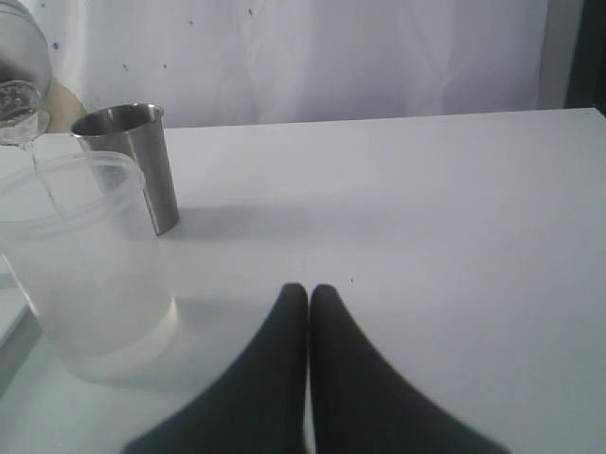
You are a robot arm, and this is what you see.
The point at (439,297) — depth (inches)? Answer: About 14.0 inches.
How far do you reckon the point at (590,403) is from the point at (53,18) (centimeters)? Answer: About 83.4 centimeters apart.
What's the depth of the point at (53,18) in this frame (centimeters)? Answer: Somewhere near 73.9 centimeters.
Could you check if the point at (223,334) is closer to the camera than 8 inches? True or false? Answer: false
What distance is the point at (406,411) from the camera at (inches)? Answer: About 2.6 inches from the camera.
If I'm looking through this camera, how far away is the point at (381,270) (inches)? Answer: Estimated at 15.4 inches.
